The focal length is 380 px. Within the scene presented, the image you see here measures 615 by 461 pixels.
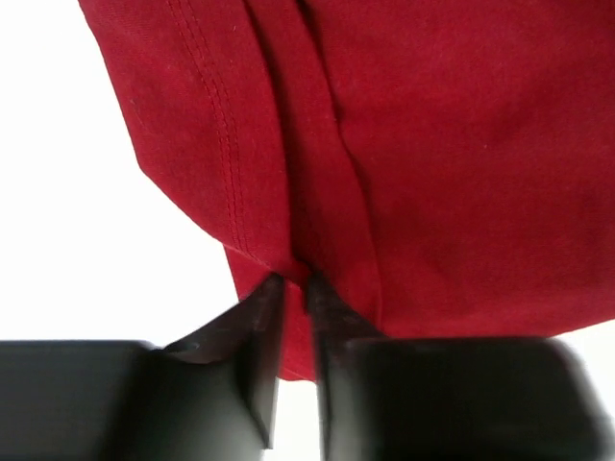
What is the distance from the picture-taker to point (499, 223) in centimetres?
13.5

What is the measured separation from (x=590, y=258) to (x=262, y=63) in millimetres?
129

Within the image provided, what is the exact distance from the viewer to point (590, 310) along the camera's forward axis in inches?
5.29

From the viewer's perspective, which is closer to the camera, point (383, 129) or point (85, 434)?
point (85, 434)

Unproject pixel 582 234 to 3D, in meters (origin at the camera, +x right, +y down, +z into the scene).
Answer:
(0.092, 0.000, 0.126)

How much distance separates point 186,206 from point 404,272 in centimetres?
9.3

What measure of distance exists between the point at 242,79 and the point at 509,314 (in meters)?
0.135

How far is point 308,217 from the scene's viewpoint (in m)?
0.148

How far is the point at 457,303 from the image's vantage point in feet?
0.511

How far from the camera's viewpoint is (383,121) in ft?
0.427

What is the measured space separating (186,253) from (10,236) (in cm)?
15.2

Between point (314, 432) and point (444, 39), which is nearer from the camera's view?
point (444, 39)

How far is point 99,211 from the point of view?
0.209 m

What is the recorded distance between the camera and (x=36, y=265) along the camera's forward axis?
0.265 metres

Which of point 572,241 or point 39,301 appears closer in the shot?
point 572,241

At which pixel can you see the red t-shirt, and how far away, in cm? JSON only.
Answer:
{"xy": [432, 174], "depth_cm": 13.3}

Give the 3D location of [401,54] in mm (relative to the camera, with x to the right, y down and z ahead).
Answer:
(28, -56, 116)

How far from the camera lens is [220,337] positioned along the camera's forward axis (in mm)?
90
